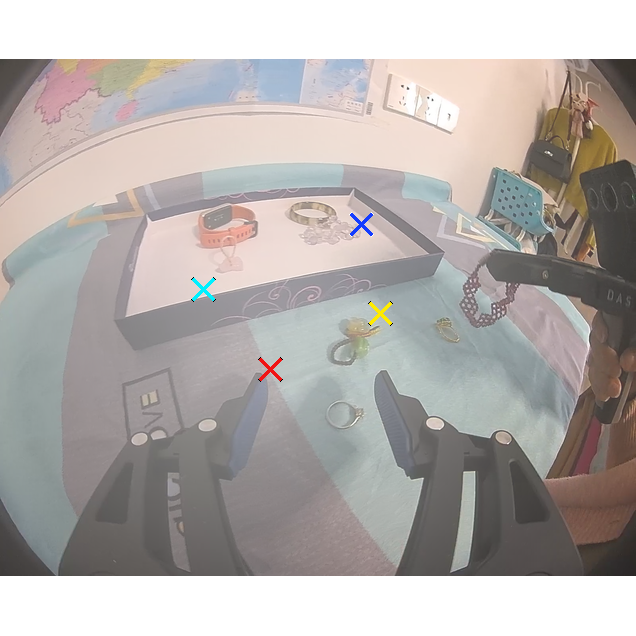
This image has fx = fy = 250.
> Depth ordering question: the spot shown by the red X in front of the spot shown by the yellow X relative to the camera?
yes
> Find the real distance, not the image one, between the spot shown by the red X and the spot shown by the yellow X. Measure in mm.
about 100 millimetres
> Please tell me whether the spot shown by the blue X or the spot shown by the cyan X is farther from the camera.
the spot shown by the blue X
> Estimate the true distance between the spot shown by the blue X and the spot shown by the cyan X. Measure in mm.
about 218 millimetres
